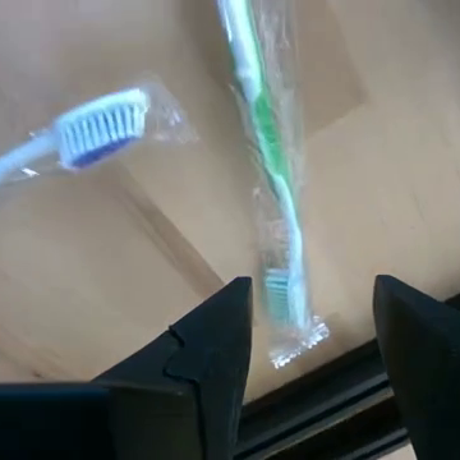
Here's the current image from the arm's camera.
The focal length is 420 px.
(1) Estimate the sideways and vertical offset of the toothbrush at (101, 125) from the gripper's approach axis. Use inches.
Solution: It's 2.6 inches to the left and 1.6 inches up in the gripper's frame.
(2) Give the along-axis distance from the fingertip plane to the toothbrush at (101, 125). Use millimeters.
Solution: Roughly 32 millimeters ahead of the tips.
